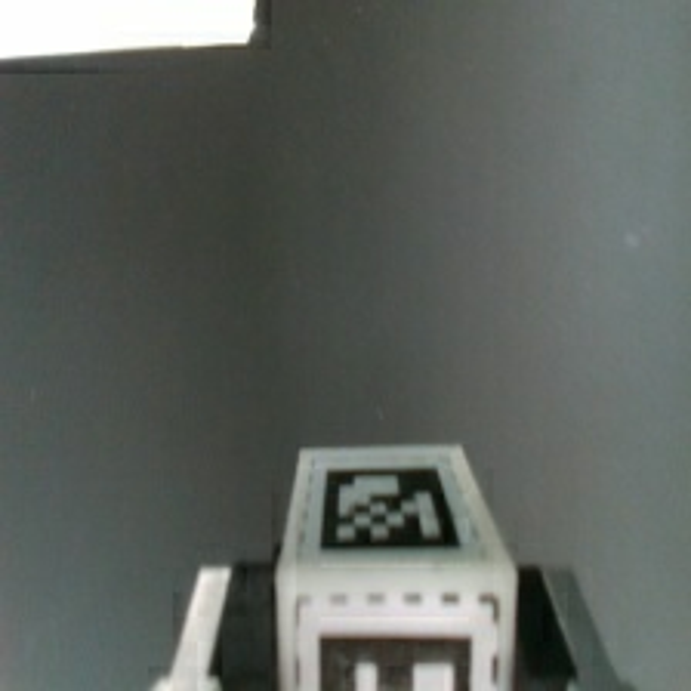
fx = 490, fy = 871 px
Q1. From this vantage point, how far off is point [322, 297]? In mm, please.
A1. It's 142 mm away.

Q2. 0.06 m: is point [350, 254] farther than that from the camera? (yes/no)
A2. yes

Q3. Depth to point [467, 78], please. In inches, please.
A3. 5.4 in from the camera.

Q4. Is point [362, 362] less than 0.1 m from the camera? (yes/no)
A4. no

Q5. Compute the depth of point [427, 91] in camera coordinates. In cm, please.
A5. Depth: 13.8 cm.

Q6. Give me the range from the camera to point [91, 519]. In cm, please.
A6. Estimated at 14.6 cm.

